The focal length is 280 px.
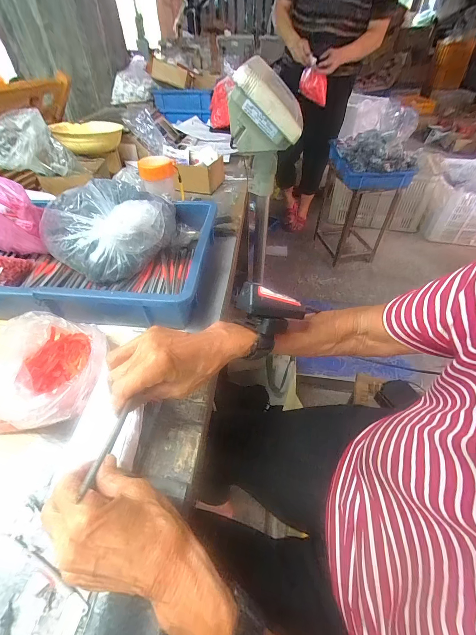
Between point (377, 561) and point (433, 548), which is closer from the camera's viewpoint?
point (433, 548)

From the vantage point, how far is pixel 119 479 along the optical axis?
220mm

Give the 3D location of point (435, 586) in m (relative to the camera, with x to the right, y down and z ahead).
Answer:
(0.143, 0.195, 0.203)

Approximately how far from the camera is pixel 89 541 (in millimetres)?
172

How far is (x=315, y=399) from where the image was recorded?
104.7 centimetres

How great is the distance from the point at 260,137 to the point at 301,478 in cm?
63.5

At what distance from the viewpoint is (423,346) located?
29.2 centimetres

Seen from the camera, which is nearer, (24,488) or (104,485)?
(104,485)

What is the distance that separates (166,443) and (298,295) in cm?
135.2

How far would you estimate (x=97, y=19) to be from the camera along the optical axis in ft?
3.344

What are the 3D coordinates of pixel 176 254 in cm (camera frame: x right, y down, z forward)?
(-9.8, -10.1, 45.0)

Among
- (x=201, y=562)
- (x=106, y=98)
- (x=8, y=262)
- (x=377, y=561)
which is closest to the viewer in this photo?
(x=201, y=562)

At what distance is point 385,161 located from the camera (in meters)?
1.087

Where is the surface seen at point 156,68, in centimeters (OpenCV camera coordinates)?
(-36.0, -109.9, 123.9)

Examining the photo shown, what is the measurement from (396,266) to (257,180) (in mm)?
1228

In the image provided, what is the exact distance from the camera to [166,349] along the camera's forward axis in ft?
0.798

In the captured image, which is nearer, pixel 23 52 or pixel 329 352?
pixel 329 352

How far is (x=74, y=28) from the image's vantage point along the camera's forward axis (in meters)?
1.070

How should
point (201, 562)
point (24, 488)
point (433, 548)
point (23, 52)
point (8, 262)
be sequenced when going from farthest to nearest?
point (23, 52) > point (8, 262) > point (24, 488) > point (433, 548) > point (201, 562)

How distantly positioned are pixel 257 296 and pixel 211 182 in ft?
2.020

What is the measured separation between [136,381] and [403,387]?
2.191 ft

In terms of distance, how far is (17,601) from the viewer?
232 mm

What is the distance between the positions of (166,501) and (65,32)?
163.2cm
